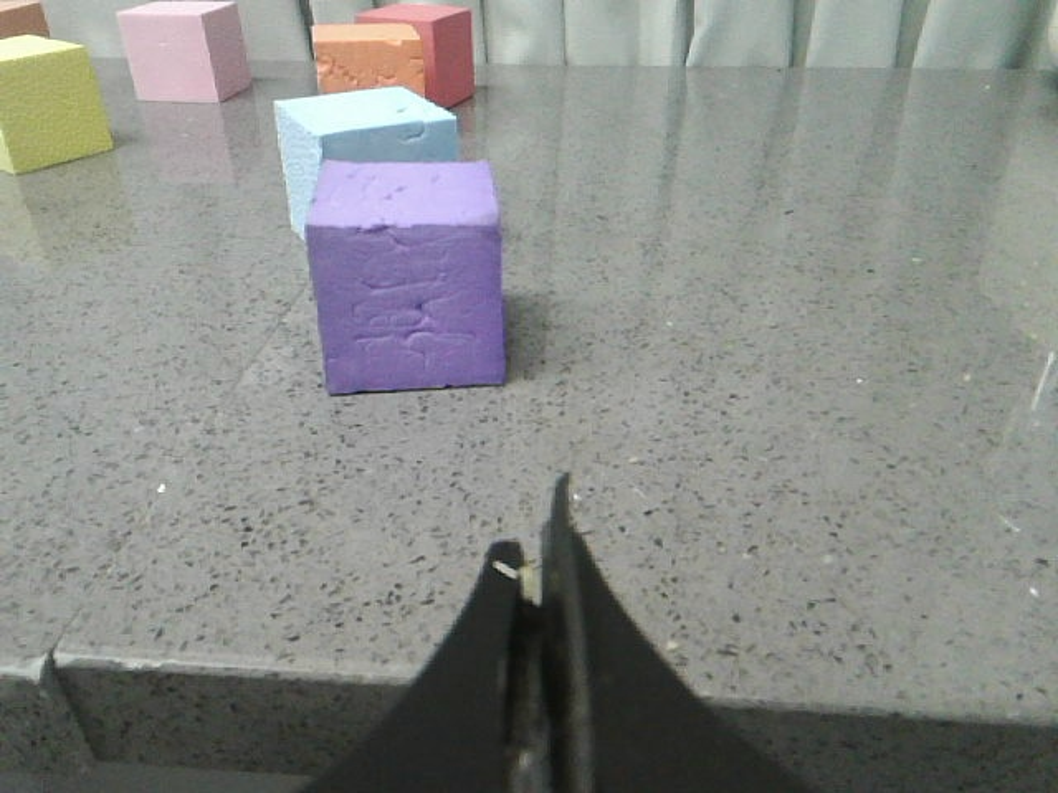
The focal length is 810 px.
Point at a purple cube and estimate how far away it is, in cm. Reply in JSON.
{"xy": [409, 273], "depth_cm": 25.0}
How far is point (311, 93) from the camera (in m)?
0.62
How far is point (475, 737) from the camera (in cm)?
6.9
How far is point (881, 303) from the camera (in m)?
0.33
